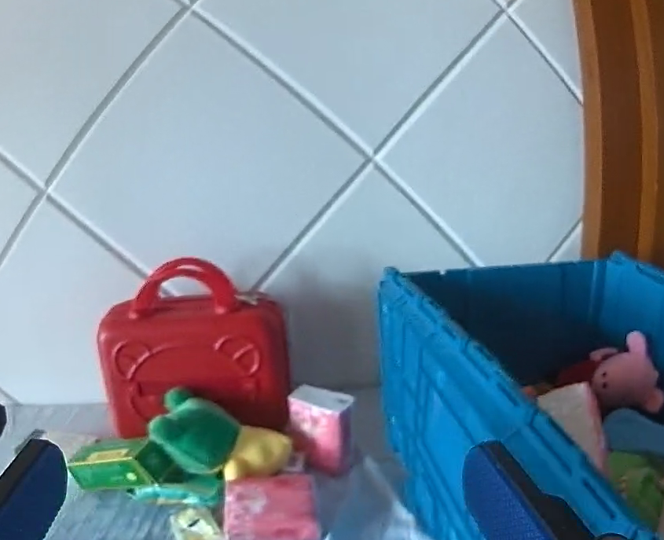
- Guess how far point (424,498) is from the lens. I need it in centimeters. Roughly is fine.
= 45
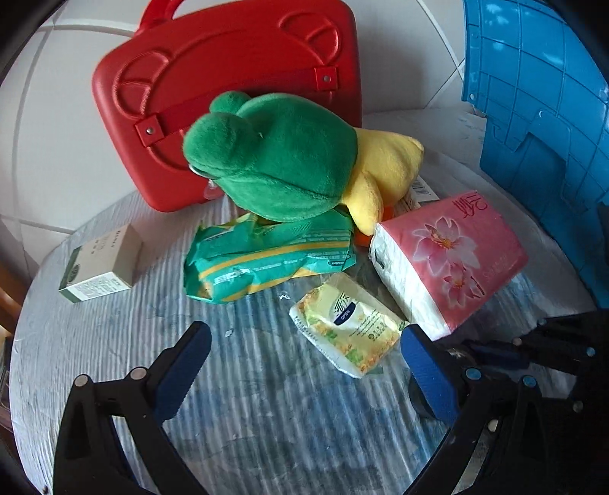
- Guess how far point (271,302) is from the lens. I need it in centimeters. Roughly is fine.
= 18
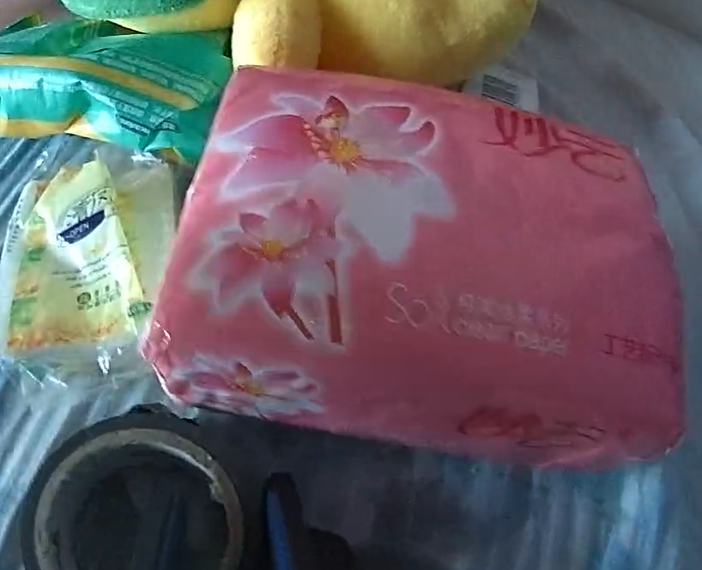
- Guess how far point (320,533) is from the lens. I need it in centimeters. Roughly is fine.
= 10
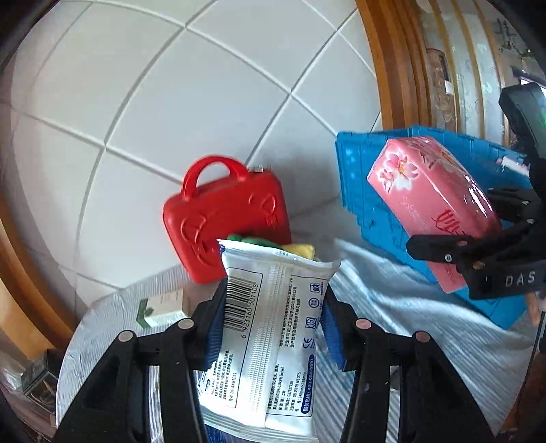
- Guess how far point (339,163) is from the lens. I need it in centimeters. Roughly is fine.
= 48
